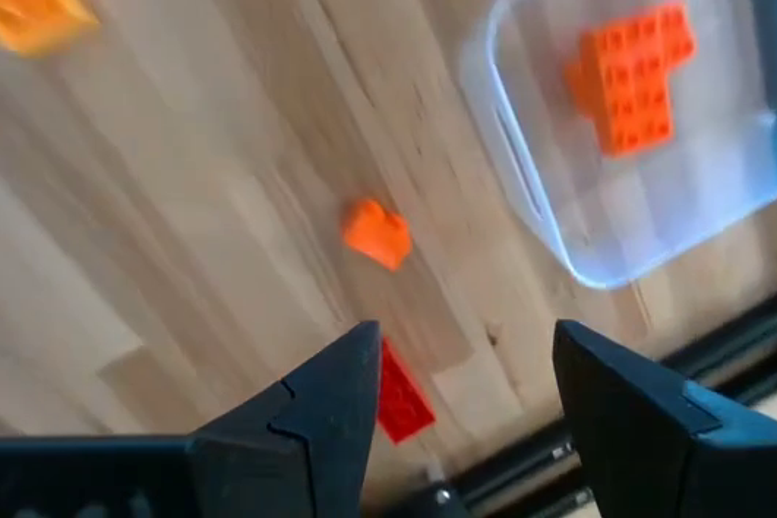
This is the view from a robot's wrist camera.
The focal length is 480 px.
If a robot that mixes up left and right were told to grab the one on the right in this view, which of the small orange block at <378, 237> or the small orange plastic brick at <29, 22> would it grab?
The small orange plastic brick.

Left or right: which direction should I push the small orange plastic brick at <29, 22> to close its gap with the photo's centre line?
Right.

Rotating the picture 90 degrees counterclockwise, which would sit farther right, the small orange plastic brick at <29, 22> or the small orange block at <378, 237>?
The small orange block.

